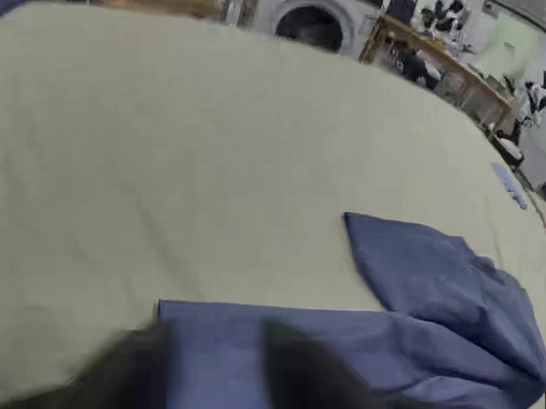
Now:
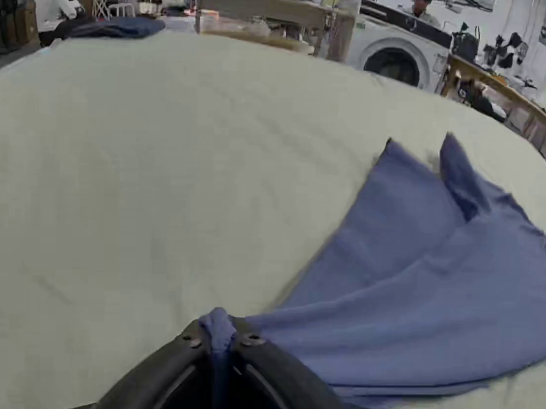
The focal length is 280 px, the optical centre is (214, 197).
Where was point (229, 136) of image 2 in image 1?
out of view
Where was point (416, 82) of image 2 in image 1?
[338, 45]
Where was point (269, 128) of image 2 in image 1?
[33, 180]
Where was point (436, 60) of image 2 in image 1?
[364, 21]
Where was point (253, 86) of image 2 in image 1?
[62, 89]
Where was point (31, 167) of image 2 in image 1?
out of view
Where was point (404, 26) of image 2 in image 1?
out of view
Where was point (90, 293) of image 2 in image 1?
out of view
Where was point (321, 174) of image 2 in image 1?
[76, 272]
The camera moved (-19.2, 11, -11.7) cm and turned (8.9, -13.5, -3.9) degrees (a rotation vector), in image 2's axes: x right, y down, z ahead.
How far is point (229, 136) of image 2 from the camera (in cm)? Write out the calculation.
Match in image 1: out of view, so can't triangulate
Depth by eye ≈ 35.5 cm
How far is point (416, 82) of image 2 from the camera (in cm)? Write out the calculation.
Match in image 1: (338, 45)
Lens distortion: too large to triangulate
Depth by eye ≈ 123.8 cm
